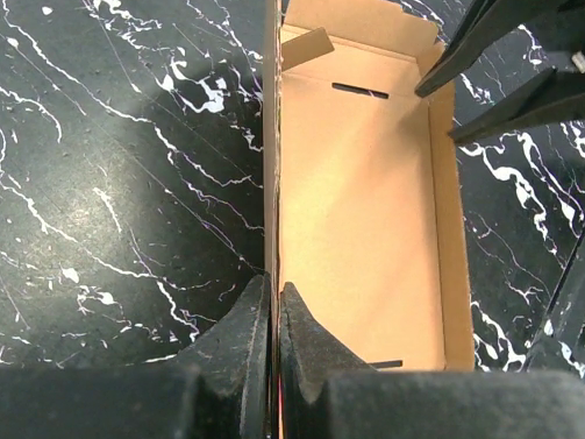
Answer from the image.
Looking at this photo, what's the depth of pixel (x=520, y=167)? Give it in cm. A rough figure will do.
Around 41 centimeters.
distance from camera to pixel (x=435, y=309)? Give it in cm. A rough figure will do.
33 centimeters, roughly.
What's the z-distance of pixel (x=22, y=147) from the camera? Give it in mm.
Looks like 234 millimeters.
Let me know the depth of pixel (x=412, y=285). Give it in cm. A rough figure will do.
Roughly 33 centimeters.
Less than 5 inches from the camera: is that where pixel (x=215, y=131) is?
no
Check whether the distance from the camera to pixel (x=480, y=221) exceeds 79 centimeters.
no
